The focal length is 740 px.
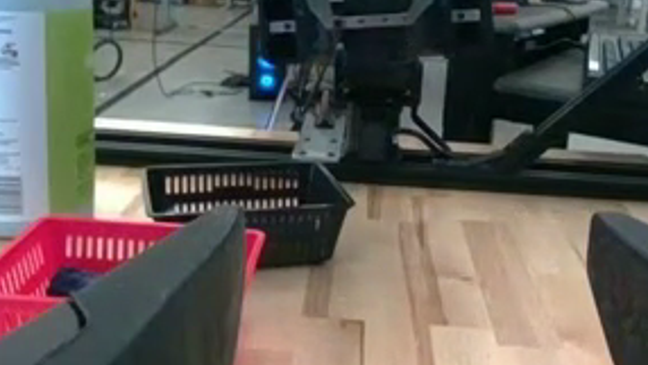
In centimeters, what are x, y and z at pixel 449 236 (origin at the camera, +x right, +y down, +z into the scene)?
(9.0, 3.8, 52.7)

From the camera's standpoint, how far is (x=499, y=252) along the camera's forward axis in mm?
509

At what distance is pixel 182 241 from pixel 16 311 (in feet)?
0.98

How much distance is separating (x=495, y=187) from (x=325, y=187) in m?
0.17

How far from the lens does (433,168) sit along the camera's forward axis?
631mm

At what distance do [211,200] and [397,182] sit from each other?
0.533 feet

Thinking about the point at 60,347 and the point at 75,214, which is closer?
the point at 60,347

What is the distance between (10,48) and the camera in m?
0.47

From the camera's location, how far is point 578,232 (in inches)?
21.31

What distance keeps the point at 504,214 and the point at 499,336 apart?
16.2cm

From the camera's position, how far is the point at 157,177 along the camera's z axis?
21.43 inches

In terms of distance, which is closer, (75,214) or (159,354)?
(159,354)

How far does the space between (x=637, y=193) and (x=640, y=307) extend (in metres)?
0.58

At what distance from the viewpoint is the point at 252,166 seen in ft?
1.81

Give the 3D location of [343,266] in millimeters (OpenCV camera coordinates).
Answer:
(13, 53, 485)

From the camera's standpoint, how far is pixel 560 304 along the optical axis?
45.3cm

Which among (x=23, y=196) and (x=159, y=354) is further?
(x=23, y=196)

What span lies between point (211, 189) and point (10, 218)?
140 mm

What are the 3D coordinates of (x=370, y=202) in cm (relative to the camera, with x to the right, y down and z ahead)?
(3.6, 1.5, 57.3)

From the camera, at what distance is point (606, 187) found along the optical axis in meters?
0.62

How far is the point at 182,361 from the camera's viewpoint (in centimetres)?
8.1
